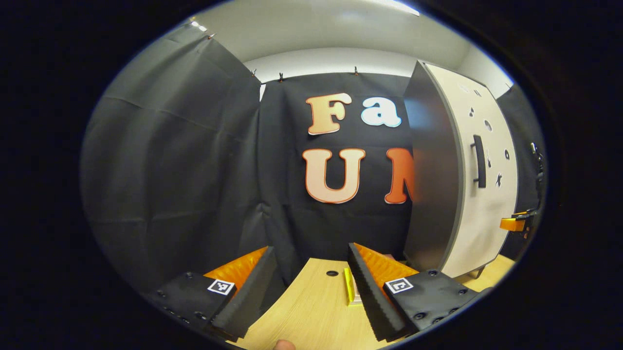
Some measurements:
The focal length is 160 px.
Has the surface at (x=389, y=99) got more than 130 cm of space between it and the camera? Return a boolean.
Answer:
false
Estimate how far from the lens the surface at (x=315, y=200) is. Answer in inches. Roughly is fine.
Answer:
32 in
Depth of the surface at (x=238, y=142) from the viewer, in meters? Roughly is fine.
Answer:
0.74 m
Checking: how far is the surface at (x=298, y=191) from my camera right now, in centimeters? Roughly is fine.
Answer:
86 cm
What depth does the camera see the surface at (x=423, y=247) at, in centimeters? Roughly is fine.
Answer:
39 cm
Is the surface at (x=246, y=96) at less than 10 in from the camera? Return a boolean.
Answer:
false
